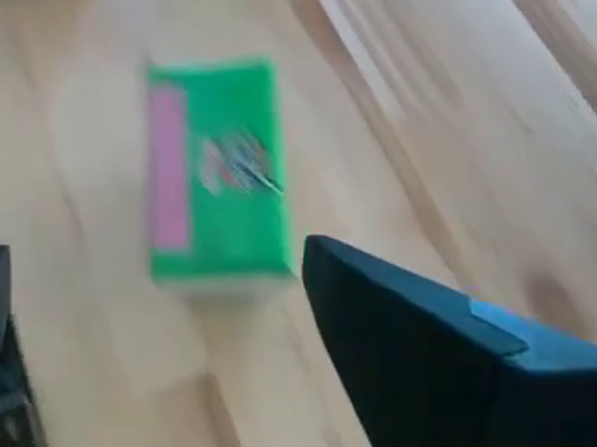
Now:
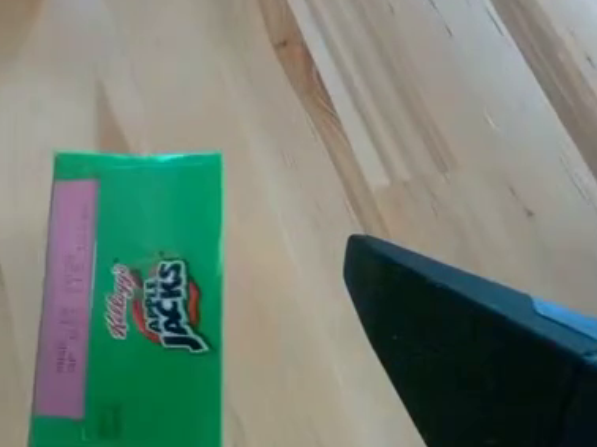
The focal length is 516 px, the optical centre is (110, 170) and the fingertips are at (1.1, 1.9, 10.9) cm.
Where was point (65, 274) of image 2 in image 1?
[168, 153]
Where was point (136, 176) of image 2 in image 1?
[213, 79]
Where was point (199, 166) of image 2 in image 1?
[257, 69]
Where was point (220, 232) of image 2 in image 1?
[276, 115]
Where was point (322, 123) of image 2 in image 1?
[344, 74]
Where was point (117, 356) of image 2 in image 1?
[213, 204]
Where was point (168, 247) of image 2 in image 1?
[241, 125]
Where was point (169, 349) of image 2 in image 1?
[251, 195]
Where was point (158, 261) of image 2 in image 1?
[235, 136]
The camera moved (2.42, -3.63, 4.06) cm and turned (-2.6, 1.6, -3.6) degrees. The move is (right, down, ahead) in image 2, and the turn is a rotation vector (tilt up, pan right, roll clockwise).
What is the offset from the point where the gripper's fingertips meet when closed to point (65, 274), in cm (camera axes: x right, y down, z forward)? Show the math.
Match in image 1: (168, 153)
Lens distortion: small
Corrected for the turn = (168, 153) rotated by (2.6, -1.6, 3.6) degrees = (155, 133)
Shift in y = 133 − 274 = -141 px
Pixels from centre = 133 − 170 = -37 px
Depth = (focal length × move down − pixels from centre × move ahead) ÷ shift = (516 × (-3.63) − (-37) × 4.06) ÷ (-141) = (-1873.08 − (-150.22)) ÷ (-141) = -1722.86 ÷ (-141) = 12.2 cm
Right of the camera = (x − centre x) × depth ÷ focal length = (65 − 110) × 12.2 ÷ 516 = -1.1 cm
Down from the camera = (y − centre y) × depth ÷ focal length = (274 − 170) × 12.2 ÷ 516 = 2.5 cm
Offset = (right, down, depth) − fingertips = (-1.1, 2.5, 12.2) − (1.1, 1.9, 10.9) = (-2.2, 0.6, 1.3) cm
Between the fingers? maybe
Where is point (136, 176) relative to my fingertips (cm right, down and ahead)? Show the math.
Match in image 1: (213, 79)
Lens distortion: small
Corrected for the turn = (213, 79) rotated by (2.6, -1.6, 3.6) degrees = (205, 61)
Shift in y = 61 − 176 = -115 px
Pixels from centre = 61 − 170 = -109 px
Depth = (focal length × move down − pixels from centre × move ahead) ÷ shift = (516 × (-3.63) − (-109) × 4.06) ÷ (-115) = (-1873.08 − (-442.54)) ÷ (-115) = -1430.54 ÷ (-115) = 12.4 cm
Right of the camera = (x − centre x) × depth ÷ focal length = (136 − 110) × 12.4 ÷ 516 = 0.6 cm
Down from the camera = (y − centre y) × depth ÷ focal length = (176 − 170) × 12.4 ÷ 516 = 0.1 cm
Offset = (right, down, depth) − fingertips = (0.6, 0.1, 12.4) − (1.1, 1.9, 10.9) = (-0.5, -1.8, 1.5) cm
Between the fingers? no
